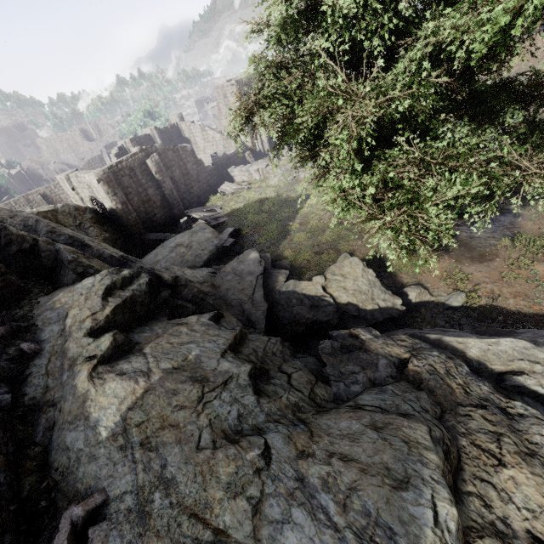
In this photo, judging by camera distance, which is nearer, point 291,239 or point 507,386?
point 507,386

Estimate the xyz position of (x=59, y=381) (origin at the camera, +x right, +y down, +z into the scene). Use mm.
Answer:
(-4468, 2292, 5707)

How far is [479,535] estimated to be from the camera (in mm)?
3258

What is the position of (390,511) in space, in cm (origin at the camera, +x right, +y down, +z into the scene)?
(130, 262, 298)

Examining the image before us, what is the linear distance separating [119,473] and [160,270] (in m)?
8.36

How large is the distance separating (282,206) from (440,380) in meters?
19.6

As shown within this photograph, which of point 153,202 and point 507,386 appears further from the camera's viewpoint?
point 153,202

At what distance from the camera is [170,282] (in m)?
10.7

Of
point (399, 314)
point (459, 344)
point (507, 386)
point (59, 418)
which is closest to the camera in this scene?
point (59, 418)

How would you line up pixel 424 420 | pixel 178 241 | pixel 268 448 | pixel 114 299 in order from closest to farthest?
pixel 268 448 → pixel 424 420 → pixel 114 299 → pixel 178 241

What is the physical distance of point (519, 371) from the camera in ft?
20.2

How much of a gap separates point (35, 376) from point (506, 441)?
8.90m

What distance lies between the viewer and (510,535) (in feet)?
11.0

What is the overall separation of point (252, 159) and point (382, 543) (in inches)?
1535

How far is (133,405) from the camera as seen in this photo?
4.64 meters

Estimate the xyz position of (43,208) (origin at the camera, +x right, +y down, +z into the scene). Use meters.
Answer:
(-15.46, -4.29, 18.42)

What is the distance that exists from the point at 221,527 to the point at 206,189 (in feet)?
105

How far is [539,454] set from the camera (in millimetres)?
4199

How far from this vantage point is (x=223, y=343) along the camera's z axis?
20.0ft

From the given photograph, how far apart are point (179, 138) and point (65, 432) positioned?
41365 millimetres

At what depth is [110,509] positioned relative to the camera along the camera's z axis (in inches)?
142

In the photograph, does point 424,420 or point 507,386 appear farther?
point 507,386

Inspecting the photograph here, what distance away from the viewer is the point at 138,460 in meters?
4.00
